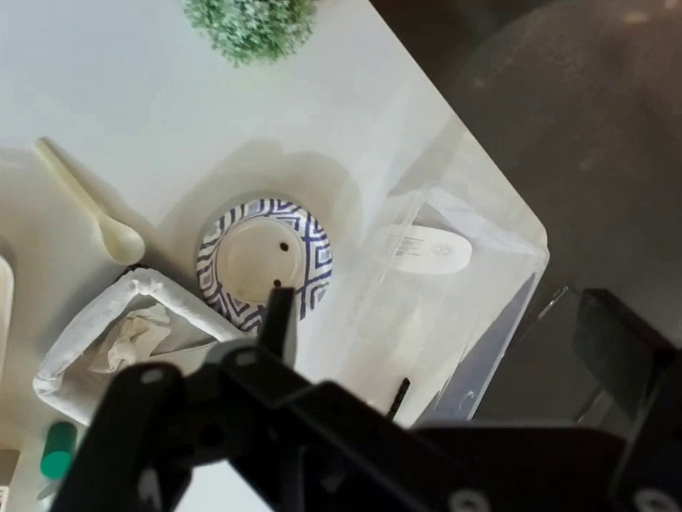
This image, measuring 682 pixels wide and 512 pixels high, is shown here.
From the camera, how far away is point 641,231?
76.98 inches

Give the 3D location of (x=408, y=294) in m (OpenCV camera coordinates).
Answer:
(0.089, 0.051, 0.690)

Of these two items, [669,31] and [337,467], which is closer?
[337,467]

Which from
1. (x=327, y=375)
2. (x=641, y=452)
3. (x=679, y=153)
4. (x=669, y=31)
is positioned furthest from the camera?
(x=679, y=153)

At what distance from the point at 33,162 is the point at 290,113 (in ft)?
0.861

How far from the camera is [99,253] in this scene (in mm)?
533

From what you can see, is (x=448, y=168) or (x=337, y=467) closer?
(x=337, y=467)

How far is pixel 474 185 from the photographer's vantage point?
69.3 cm

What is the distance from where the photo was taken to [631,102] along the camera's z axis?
180.3 cm

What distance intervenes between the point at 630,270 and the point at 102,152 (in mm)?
1982

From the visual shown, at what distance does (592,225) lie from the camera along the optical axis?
1861 millimetres

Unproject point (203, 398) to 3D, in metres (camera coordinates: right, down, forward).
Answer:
(-0.029, 0.030, 0.111)

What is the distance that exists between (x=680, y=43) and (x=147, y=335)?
2051 millimetres

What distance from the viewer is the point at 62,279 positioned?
1.721ft

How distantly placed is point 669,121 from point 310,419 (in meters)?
2.210

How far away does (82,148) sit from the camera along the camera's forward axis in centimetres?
50.9

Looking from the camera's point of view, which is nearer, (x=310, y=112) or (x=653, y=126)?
(x=310, y=112)

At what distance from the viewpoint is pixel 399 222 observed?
2.138 ft

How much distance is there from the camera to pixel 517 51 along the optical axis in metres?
1.600

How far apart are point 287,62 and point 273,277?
24.1cm

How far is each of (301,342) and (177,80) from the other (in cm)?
33.0

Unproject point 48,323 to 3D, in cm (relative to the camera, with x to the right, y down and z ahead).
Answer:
(-29.8, 6.9, 52.8)

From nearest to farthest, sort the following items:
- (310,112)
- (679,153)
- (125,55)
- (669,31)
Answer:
(125,55), (310,112), (669,31), (679,153)
